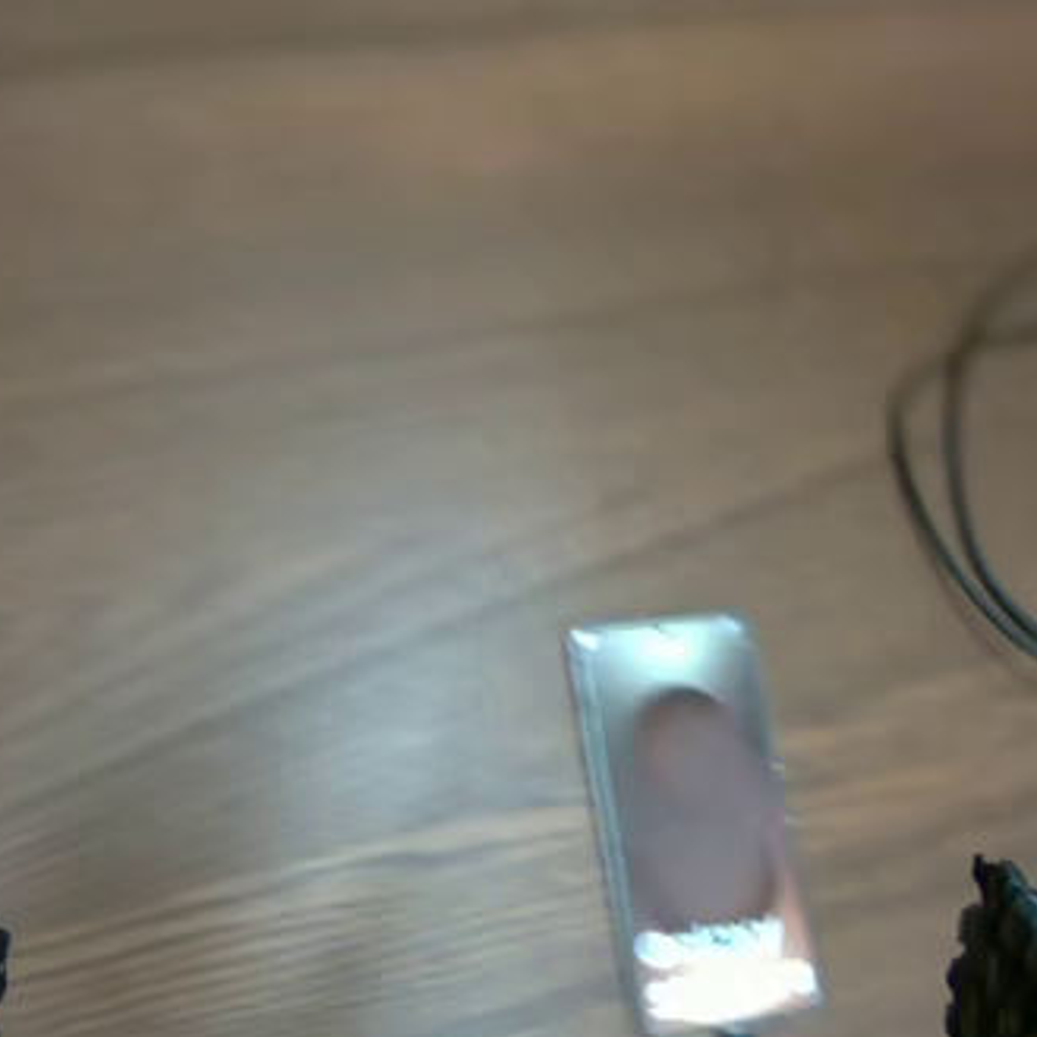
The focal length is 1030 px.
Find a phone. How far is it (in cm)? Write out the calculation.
Location: (717, 956)
Edges: (654, 622), (730, 1028)
Span in the image = sqrt((730 - 654)**2 + (1028 - 622)**2) = 413 px
Real span ~ 16.4 cm
Depth = focal length * real span / span in the image = 1030 * 16.4 / 413 = 40.9 cm
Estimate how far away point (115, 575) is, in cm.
40.9
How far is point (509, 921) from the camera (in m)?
0.400
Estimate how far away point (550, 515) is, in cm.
45.2
